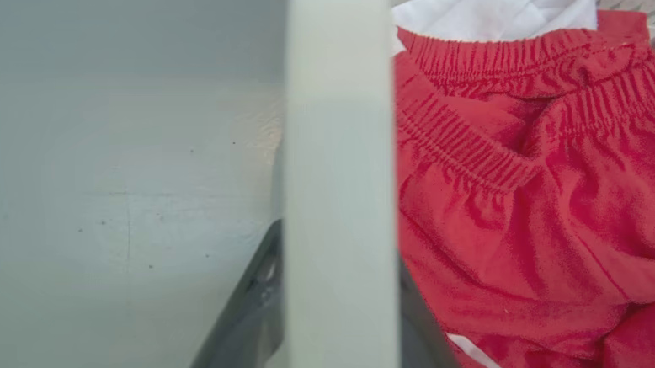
- Not the pixel distance, the real one: how far is the point at (x=414, y=209) from the point at (x=602, y=350)? In cm, please. No need to be exact.
- ~11 cm
- Not the pixel distance, the real one: how far is the point at (x=71, y=111) from the point at (x=97, y=322)? In cm, please. No need to be exact.
- ~10 cm
- Not the pixel distance, the real one: how far is the point at (x=158, y=20) from the point at (x=24, y=77)? In cm, please. No need to be exact.
- ~7 cm
- How far back from the lens is the point at (x=71, y=111)? In cm, please. No need to be exact.
- ~19 cm
- Tell me the distance from the camera to the point at (x=414, y=209). In cm, please. No need to be exact.
- ~15 cm
- Looking at this photo, what's the depth of the point at (x=24, y=77)? In cm, please. No need to be exact.
- ~19 cm
- How far off is the point at (x=97, y=322) from whoever took this picture? In cm, please. No need to be exact.
- ~19 cm
- How far does the point at (x=158, y=20) lie from the point of view of this shot? In cm, please. No need to be exact.
- ~20 cm
